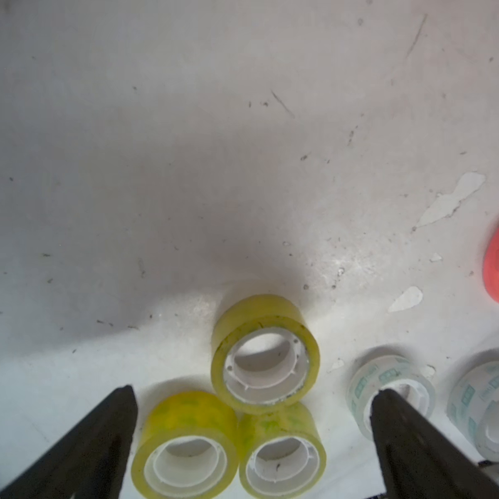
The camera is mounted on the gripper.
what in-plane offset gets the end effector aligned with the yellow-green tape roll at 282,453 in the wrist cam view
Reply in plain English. Roughly 0.5 inches right and 2.9 inches down.
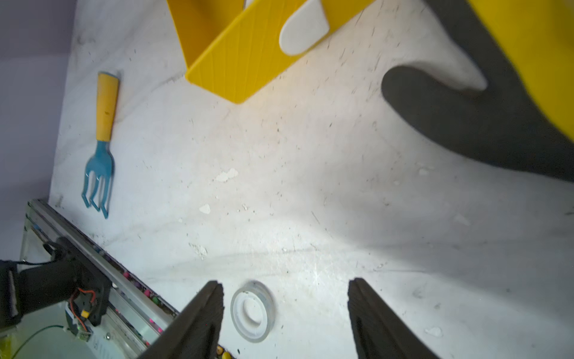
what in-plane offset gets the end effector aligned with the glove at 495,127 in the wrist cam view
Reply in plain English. Roughly 4.5 inches right and 2.4 inches up.
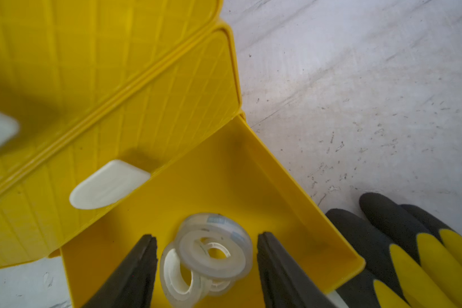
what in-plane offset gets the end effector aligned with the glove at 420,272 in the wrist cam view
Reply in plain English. Roughly 5.5 inches right and 1.7 inches down.
